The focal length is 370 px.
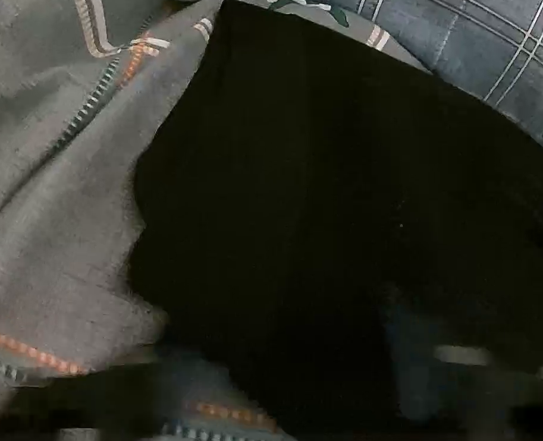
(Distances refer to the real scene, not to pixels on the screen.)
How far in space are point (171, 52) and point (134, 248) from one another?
116 millimetres

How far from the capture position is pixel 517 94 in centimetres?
28.8

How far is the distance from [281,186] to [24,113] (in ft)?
0.378

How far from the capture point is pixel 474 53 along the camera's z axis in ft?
0.901

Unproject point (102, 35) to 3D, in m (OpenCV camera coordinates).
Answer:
(-0.094, -0.098, 0.165)

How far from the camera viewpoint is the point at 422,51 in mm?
288

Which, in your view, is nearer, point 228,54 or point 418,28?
point 228,54

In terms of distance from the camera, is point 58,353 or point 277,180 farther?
point 277,180

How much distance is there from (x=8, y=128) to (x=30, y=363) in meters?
0.090

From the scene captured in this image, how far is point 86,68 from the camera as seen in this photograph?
0.496 ft

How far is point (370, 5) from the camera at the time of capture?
0.891 ft

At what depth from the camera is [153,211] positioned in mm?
136

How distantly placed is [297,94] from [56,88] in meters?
0.123

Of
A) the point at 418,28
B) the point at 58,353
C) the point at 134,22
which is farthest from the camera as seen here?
the point at 418,28

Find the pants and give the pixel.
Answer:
[373,228]

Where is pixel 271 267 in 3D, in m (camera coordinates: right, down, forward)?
(0.000, 0.016, 0.125)

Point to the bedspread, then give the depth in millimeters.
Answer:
(18, 169), 120 millimeters

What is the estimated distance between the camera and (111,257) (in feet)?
0.403

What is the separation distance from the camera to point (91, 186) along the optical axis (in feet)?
0.428
